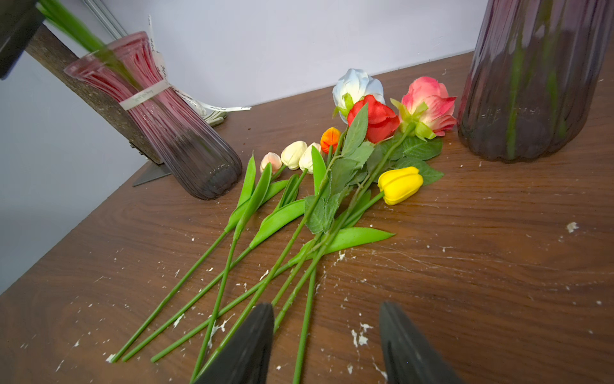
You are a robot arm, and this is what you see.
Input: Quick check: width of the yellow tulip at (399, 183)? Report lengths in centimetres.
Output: 4.1 centimetres
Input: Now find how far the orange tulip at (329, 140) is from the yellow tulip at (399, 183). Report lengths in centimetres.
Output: 13.0 centimetres
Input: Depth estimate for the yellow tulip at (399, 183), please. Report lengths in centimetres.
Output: 22.2 centimetres
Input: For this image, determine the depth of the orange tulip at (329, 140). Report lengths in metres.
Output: 0.315 metres
